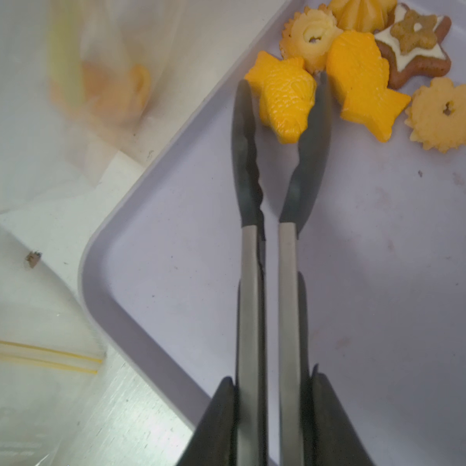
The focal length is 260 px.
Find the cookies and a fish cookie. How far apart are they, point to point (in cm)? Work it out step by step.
Cookies: at (370, 61), depth ≈ 14.6 cm
Fish cookie: at (285, 105), depth ≈ 14.0 cm
Gap in the image plane ≈ 5.5 cm
Depth gap = 14.6 - 14.0 = 0.6 cm
Total distance = √(gap in the image plane² + depth gap²) = √(5.5² + 0.6²) = 5.5 cm
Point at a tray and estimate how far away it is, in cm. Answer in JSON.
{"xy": [431, 323], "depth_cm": 13.7}
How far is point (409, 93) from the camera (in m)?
0.158
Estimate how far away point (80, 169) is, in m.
0.172
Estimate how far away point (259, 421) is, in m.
0.071
